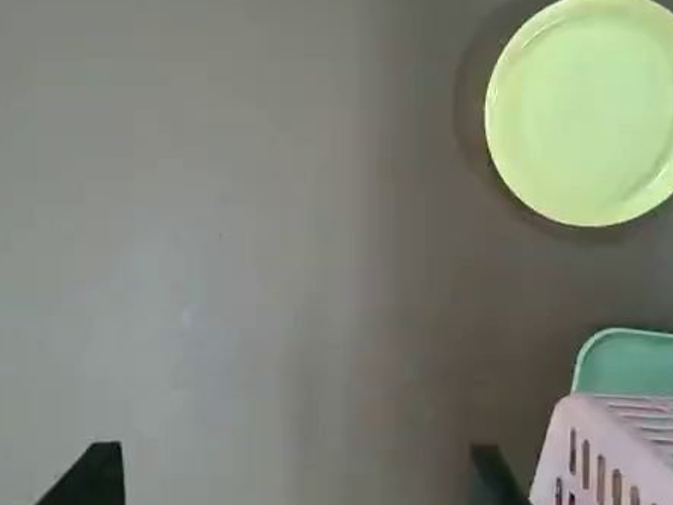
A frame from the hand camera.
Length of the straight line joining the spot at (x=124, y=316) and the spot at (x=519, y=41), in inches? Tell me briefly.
My estimate is 15.8 in.
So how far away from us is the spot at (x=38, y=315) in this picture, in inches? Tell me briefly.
The camera is 19.9 in from the spot at (x=38, y=315).
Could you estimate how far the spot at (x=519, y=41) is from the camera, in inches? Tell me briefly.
Depth: 18.6 in.
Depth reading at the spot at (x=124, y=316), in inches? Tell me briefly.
20.0 in or so.
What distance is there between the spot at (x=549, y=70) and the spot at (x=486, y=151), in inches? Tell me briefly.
About 3.3 in apart.
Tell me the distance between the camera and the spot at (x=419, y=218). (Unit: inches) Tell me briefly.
19.8 in or so.
